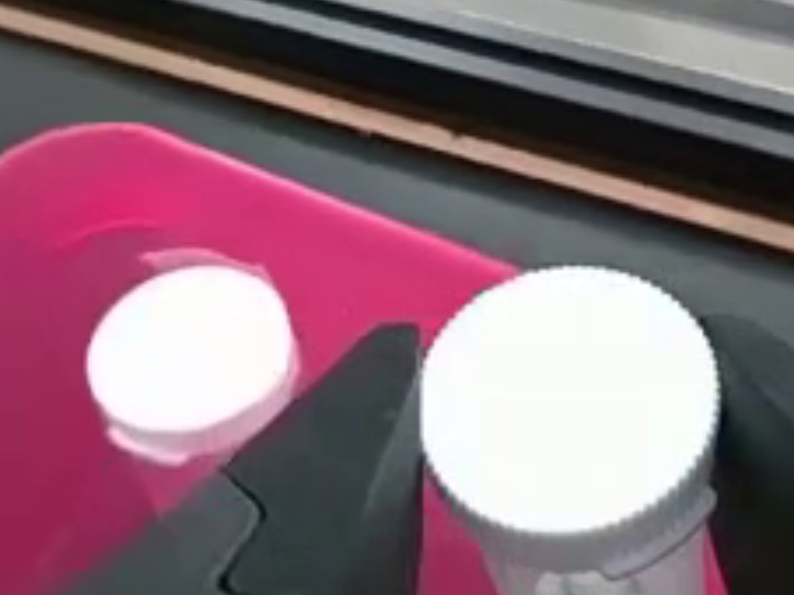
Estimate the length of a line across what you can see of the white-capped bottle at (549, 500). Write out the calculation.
Actual size: about 2.3 cm
Edge pixels: (445, 500), (715, 500)
Apparent size = 715 - 445 = 270 px
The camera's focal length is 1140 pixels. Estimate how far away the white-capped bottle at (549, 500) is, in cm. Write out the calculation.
Distance = focal length * actual size / apparent size = 1140 * 2.3 / 270 = 9.7 cm
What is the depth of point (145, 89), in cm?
30.3
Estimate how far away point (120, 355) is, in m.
0.152
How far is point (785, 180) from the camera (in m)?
0.244
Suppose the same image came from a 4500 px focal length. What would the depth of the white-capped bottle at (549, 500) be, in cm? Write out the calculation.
Distance = focal length * actual size / apparent size = 4500 * 2.3 / 270 = 38.3 cm
